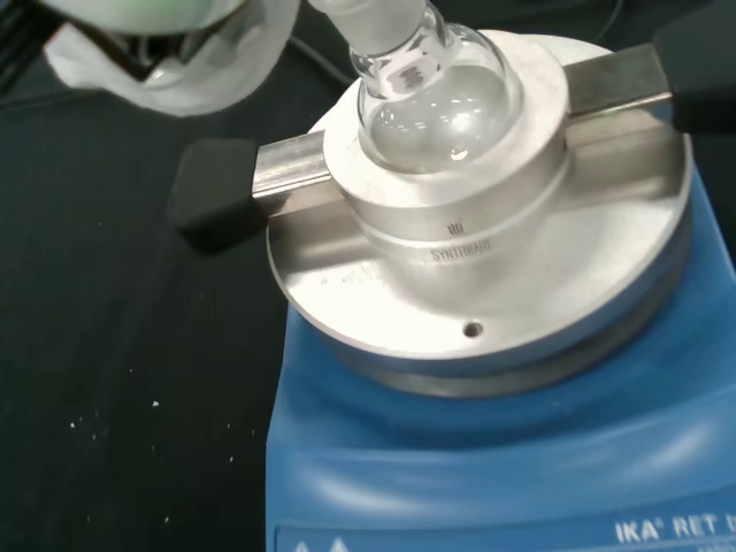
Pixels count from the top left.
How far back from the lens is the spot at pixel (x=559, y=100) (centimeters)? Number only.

20.6

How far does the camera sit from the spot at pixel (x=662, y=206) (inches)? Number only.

8.5

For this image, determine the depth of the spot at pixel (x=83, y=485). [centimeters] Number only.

32.6

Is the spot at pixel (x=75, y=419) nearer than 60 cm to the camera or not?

Yes

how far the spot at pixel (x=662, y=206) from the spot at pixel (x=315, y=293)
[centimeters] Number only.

11.7

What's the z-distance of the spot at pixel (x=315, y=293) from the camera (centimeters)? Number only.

24.9

